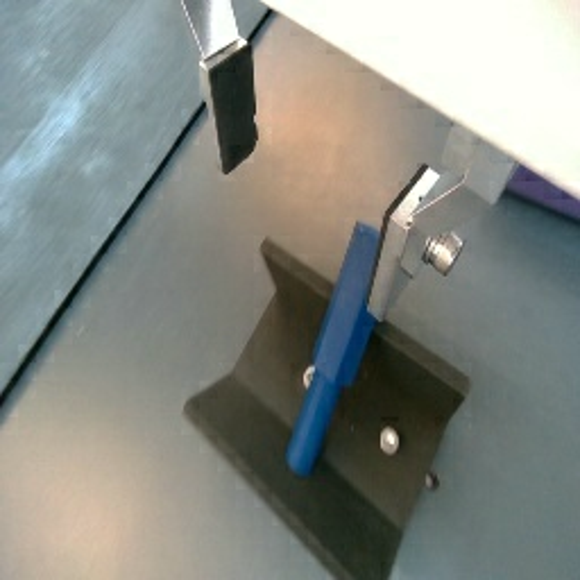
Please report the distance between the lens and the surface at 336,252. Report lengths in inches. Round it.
10 inches
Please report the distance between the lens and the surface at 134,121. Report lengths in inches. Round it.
12 inches
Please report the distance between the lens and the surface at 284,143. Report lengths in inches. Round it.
11 inches
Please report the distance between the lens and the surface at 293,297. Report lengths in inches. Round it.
9 inches
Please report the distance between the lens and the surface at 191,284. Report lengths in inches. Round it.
10 inches
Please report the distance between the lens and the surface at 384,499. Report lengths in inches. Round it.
7 inches
